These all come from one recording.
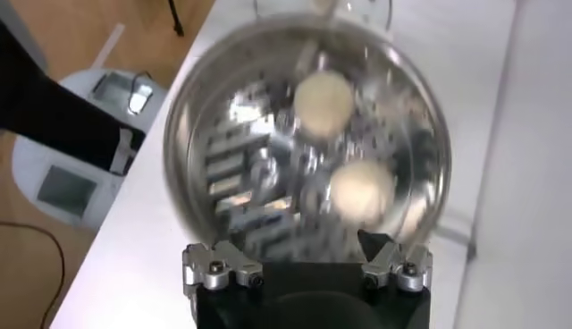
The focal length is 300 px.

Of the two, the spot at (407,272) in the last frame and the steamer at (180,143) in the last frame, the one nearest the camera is the spot at (407,272) in the last frame.
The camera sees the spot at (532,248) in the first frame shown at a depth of 20.4 inches.
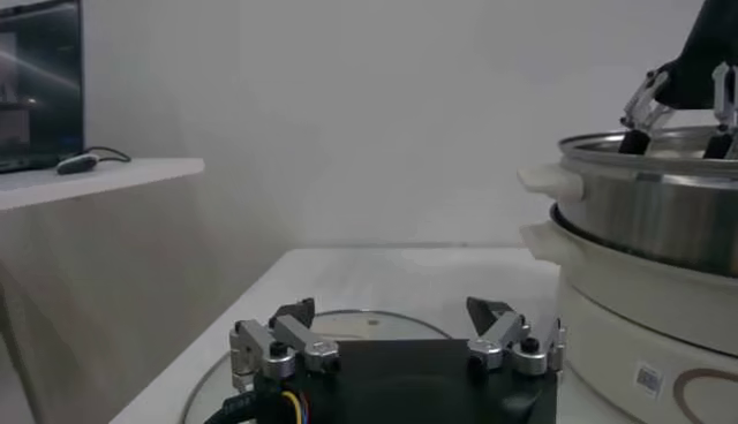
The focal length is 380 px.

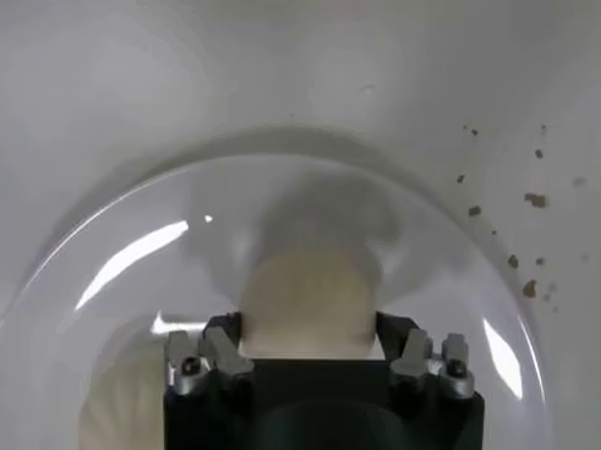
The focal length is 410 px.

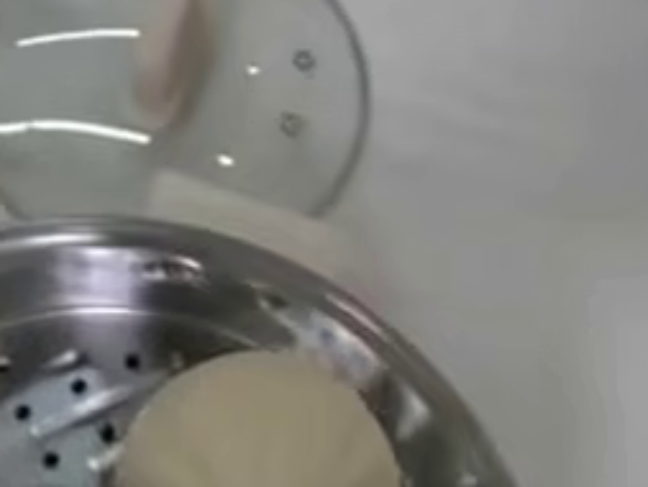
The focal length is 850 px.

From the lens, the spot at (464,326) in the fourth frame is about 21.9 inches away.
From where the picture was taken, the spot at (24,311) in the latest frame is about 13.0 inches away.
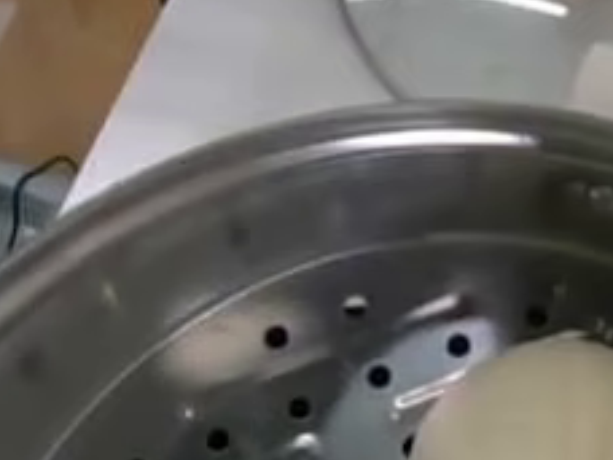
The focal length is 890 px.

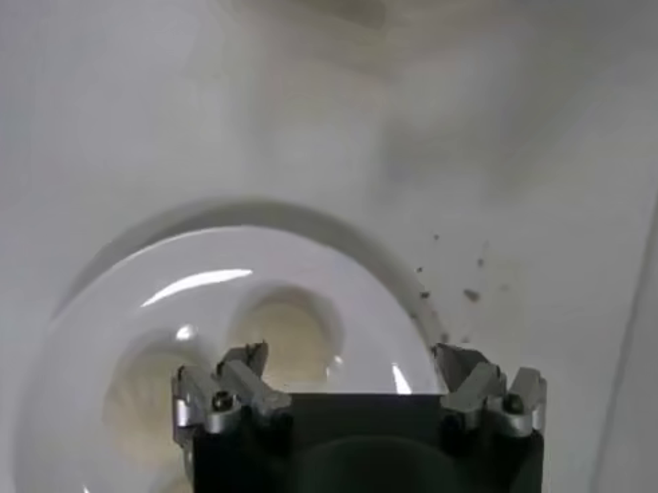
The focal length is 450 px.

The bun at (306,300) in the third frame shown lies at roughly 9.1 inches from the camera.
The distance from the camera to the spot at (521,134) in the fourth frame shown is 25.0 inches.
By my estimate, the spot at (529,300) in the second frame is 20.7 inches from the camera.
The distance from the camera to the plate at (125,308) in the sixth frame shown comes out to 13.2 inches.
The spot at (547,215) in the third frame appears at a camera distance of 10.3 inches.
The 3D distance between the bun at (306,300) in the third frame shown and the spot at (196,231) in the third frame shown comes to 2.9 inches.
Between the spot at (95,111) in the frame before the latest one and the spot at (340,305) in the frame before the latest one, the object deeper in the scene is the spot at (95,111) in the frame before the latest one.
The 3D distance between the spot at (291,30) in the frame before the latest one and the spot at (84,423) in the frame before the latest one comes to 10.8 inches.
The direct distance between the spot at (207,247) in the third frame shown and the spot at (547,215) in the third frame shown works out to 8.5 inches.
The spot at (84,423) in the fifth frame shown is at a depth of 10.4 inches.
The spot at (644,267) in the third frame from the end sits 23.8 inches from the camera.
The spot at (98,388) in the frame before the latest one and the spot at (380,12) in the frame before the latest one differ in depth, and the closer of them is the spot at (98,388) in the frame before the latest one.
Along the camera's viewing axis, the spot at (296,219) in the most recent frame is 14.3 inches out.
